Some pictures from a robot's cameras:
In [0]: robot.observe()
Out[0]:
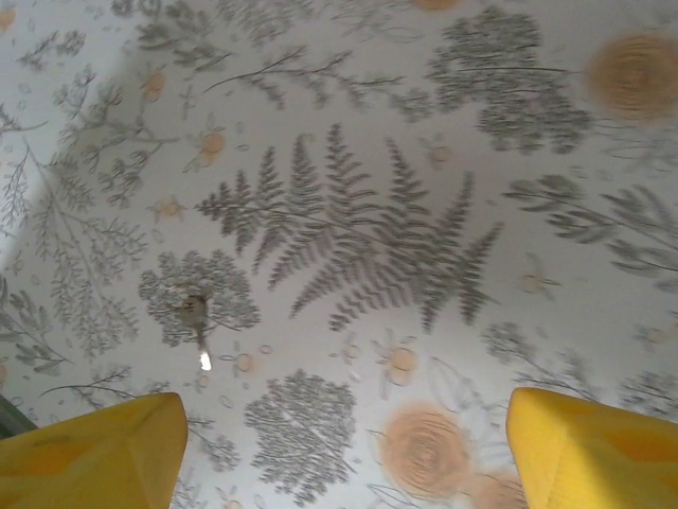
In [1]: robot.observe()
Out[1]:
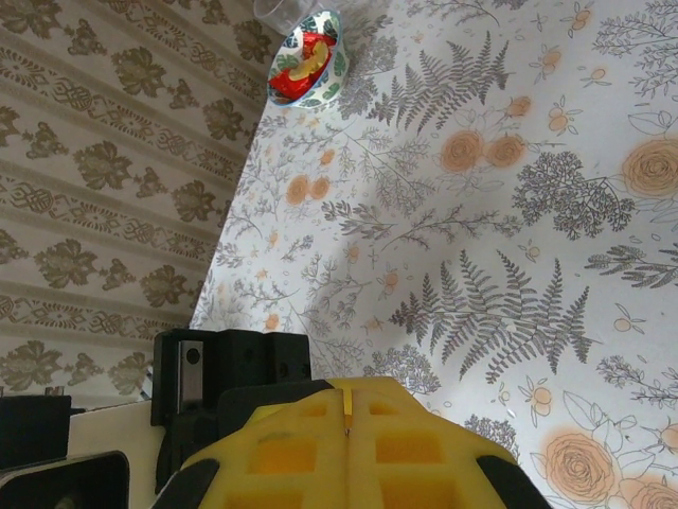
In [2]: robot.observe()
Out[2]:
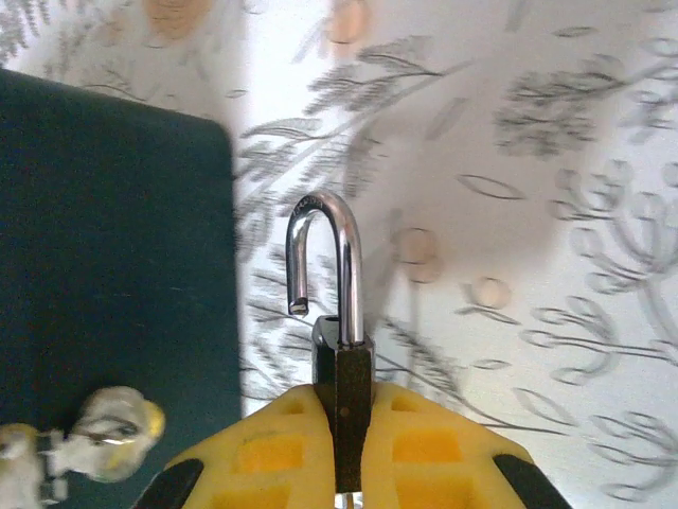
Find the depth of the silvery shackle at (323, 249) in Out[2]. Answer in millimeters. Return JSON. {"answer_mm": 115}
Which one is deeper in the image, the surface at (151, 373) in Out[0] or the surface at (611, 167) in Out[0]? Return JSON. {"answer": "surface at (151, 373) in Out[0]"}
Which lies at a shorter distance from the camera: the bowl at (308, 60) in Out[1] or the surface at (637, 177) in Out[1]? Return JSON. {"answer": "surface at (637, 177) in Out[1]"}
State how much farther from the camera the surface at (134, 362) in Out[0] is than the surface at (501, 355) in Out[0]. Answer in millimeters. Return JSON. {"answer_mm": 45}
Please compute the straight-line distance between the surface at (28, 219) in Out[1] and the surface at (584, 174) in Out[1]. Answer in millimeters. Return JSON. {"answer_mm": 609}
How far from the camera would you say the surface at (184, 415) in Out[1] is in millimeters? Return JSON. {"answer_mm": 145}
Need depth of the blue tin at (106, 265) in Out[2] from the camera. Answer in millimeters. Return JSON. {"answer_mm": 98}
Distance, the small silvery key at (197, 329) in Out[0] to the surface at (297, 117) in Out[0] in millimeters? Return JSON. {"answer_mm": 126}
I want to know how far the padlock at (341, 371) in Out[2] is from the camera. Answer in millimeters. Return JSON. {"answer_mm": 83}
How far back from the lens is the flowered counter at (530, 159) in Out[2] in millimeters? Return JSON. {"answer_mm": 84}
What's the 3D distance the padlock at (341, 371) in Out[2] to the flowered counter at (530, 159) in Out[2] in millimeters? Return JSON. {"answer_mm": 58}
